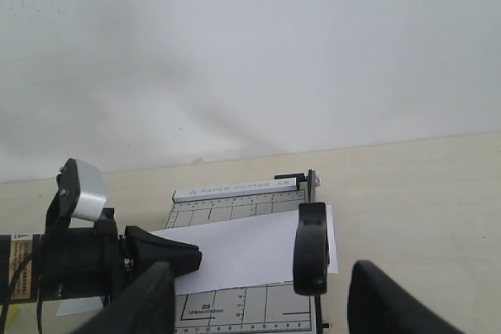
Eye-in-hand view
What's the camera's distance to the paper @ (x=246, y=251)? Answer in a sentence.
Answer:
Seen from the camera, the paper @ (x=246, y=251) lies at a depth of 0.432 meters.
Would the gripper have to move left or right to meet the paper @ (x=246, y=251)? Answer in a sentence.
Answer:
Relative to my fingers, the paper @ (x=246, y=251) is on my left.
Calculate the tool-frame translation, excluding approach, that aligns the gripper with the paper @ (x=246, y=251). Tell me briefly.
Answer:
Move the gripper 0.014 meters left and 0.150 meters down.
